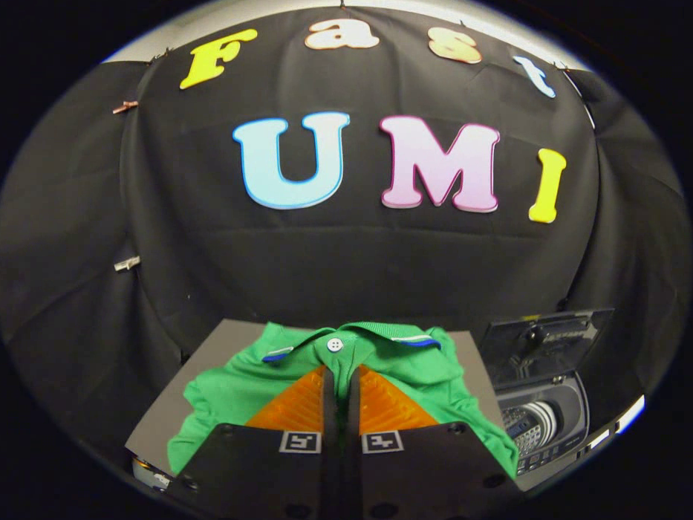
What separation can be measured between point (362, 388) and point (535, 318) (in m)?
0.34

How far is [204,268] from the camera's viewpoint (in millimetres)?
770

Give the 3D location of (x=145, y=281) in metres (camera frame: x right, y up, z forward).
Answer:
(-0.792, -0.082, 0.718)

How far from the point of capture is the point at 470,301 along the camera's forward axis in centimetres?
76.8

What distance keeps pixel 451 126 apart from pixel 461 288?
59.3cm

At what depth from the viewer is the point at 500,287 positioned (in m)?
0.74

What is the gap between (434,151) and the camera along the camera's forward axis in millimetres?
595

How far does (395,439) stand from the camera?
59 millimetres

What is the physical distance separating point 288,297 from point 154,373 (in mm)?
804

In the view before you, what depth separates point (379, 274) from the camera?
0.75m

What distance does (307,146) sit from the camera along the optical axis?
59.4 cm

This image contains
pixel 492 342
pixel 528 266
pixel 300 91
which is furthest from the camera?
pixel 528 266

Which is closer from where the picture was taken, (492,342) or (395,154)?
(492,342)

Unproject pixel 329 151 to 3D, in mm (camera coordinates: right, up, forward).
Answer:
(-45, 338, 602)

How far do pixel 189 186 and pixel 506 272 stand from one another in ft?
3.64

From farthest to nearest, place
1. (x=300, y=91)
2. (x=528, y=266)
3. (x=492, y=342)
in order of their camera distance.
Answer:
1. (x=528, y=266)
2. (x=300, y=91)
3. (x=492, y=342)

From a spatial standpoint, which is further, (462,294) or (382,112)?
(462,294)

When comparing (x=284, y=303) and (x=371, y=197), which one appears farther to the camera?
(x=284, y=303)

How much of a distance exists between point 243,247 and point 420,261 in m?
0.56

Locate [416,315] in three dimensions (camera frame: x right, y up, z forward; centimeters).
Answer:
(24.3, -21.8, 79.9)

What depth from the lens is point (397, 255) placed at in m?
0.73

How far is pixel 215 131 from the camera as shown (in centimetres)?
55.3

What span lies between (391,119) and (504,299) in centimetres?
78.2
